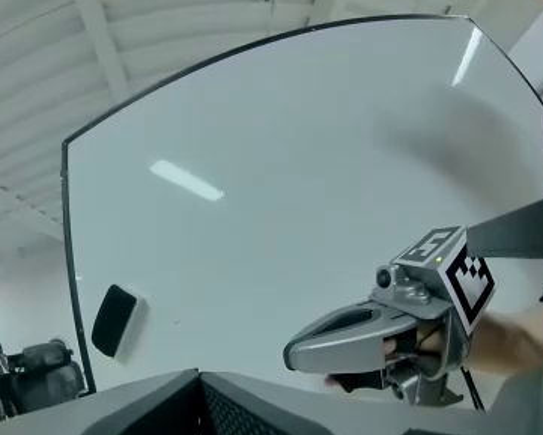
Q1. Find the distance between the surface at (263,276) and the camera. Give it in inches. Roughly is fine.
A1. about 12 in

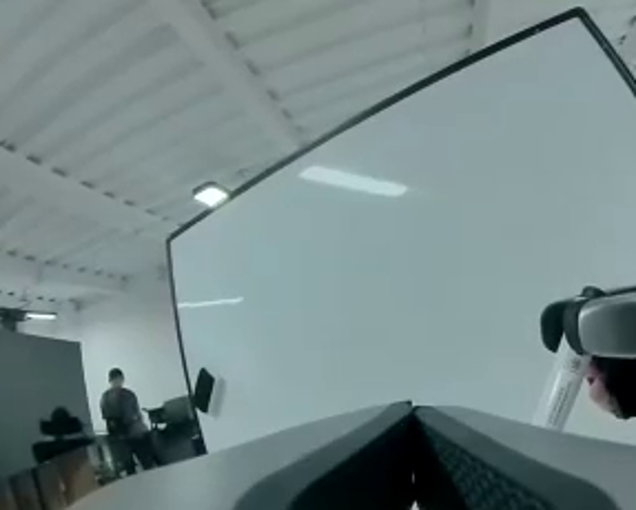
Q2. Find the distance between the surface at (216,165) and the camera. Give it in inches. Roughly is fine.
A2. about 116 in

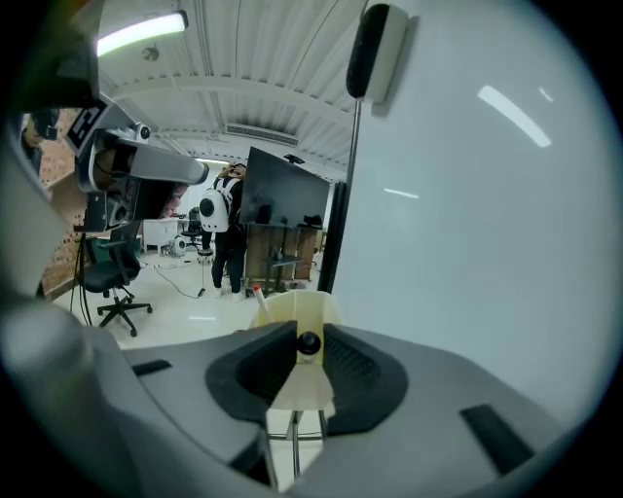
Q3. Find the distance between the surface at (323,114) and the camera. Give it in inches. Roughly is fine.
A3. about 70 in

